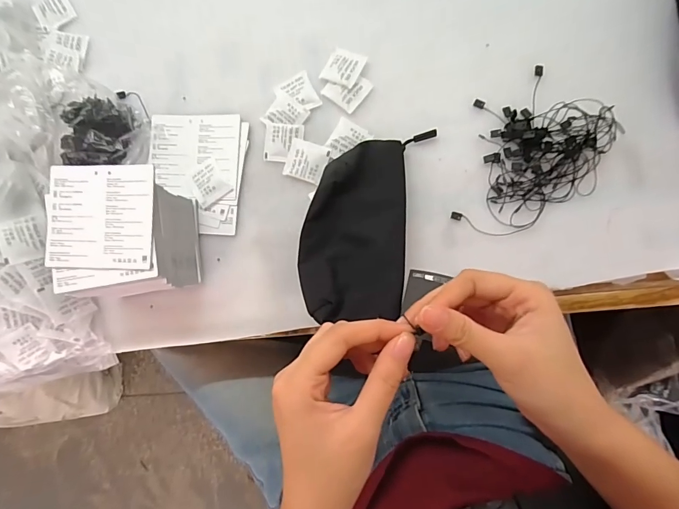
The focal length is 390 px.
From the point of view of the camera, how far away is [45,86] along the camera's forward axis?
44.5 cm

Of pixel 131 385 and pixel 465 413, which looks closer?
pixel 465 413

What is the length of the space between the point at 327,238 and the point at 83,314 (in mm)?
276

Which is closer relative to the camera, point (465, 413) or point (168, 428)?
point (465, 413)

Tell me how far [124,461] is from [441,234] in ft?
4.10

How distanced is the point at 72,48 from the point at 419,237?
45.2cm

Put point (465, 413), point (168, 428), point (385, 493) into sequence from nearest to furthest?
point (385, 493) → point (465, 413) → point (168, 428)

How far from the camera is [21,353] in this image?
0.40 metres

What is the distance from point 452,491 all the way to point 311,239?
0.23m

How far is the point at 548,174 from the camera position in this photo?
0.38 m

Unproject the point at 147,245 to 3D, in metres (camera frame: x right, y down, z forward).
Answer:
(-0.166, -0.008, 0.341)

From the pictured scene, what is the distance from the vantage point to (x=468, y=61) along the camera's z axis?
1.304ft

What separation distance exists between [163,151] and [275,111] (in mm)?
132

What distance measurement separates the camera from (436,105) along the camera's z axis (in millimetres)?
399

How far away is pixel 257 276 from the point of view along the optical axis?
0.41 m

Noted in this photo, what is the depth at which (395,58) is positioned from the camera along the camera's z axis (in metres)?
0.41

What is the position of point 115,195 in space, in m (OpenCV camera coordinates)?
(-0.197, -0.052, 0.347)

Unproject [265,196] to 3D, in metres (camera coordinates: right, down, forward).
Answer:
(-0.078, -0.062, 0.413)

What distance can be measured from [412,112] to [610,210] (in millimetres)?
213

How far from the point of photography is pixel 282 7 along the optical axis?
43.7cm

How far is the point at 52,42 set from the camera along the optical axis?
0.46 m

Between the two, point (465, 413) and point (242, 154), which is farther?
point (242, 154)

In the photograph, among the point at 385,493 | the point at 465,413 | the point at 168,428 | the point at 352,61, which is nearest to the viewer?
the point at 385,493
